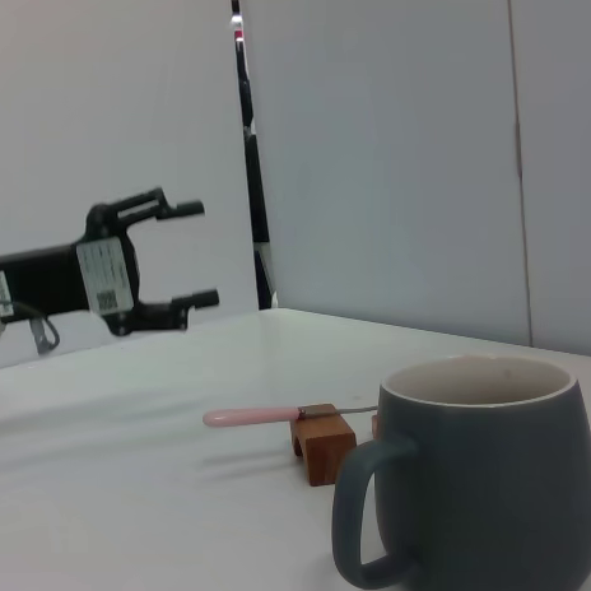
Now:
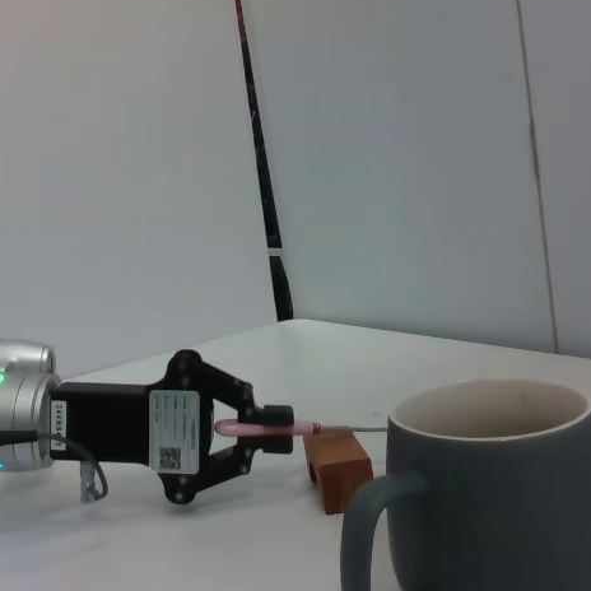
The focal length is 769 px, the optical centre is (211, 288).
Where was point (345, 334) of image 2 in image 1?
[327, 324]
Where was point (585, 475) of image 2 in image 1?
[567, 443]
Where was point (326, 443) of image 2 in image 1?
[312, 420]
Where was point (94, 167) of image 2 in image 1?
[85, 148]
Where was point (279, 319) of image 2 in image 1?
[260, 307]
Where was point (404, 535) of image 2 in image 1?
[392, 498]
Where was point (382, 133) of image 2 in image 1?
[372, 126]
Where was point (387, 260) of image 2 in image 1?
[371, 252]
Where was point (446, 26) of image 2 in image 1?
[439, 23]
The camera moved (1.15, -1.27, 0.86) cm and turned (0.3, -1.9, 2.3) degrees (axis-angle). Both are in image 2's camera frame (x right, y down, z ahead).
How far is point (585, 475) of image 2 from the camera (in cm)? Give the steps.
Same point in image 1: (567, 443)
Lens distortion: small
Without the rotation = (567, 443) rotated by (-0.3, 1.9, -2.3) degrees = (605, 435)
Shift in y = 435 − 475 = -40 px
Pixels from centre = 435 − 288 = 147 px
Depth = (focal length × move down − pixels from centre × move ahead) ÷ shift = (769 × (-1.27) − 147 × 0.86) ÷ (-40) = (-976.63 − 126.42) ÷ (-40) = -1103.05 ÷ (-40) = 27.6 cm
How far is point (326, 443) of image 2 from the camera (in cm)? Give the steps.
Same point in image 1: (312, 420)
Lens distortion: small
Without the rotation = (312, 420) rotated by (-0.3, 1.9, -2.3) degrees = (344, 420)
Shift in y = 420 − 443 = -23 px
Pixels from centre = 420 − 288 = 132 px
Depth = (focal length × move down − pixels from centre × move ahead) ÷ shift = (769 × (-1.27) − 132 × 0.86) ÷ (-23) = (-976.63 − 113.52) ÷ (-23) = -1090.15 ÷ (-23) = 47.4 cm
